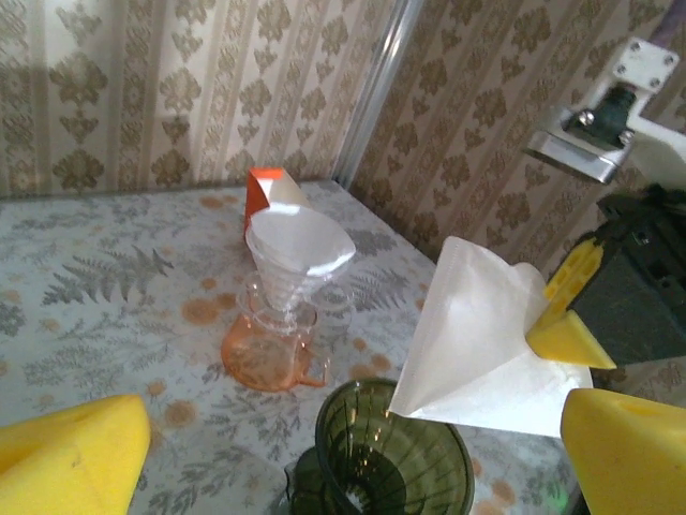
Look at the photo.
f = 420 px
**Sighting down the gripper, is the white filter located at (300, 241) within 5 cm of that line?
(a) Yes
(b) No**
b

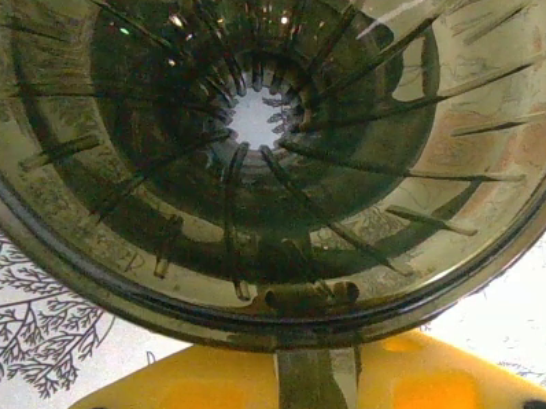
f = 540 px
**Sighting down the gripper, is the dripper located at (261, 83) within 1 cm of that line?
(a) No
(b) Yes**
a

